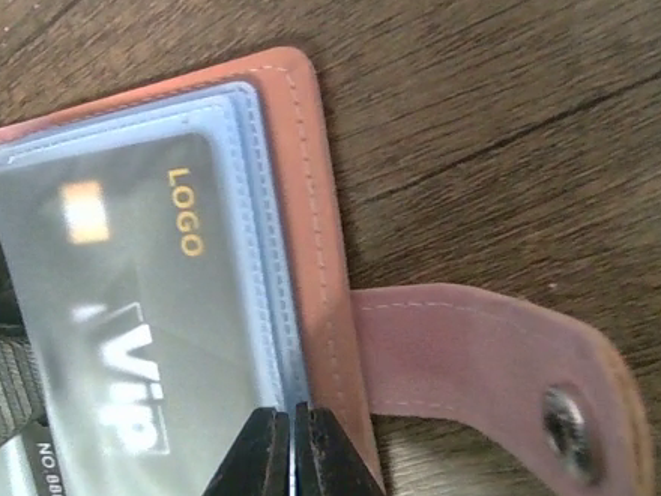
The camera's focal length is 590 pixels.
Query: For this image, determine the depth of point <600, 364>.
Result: About 84 millimetres from the camera.
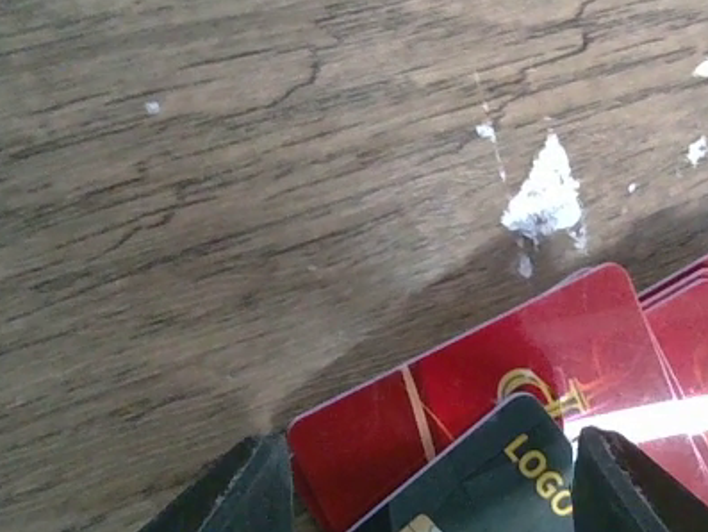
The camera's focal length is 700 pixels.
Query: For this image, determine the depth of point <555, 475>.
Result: About 100 millimetres from the camera.
